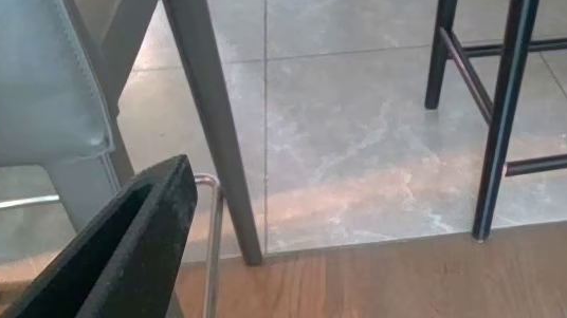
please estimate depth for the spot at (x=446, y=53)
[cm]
around 123 centimeters
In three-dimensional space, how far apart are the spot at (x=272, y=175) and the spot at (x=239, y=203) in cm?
around 26 centimeters
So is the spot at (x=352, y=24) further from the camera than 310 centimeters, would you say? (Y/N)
N
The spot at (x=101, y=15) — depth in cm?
around 46 centimeters
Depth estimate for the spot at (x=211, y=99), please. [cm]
around 84 centimeters
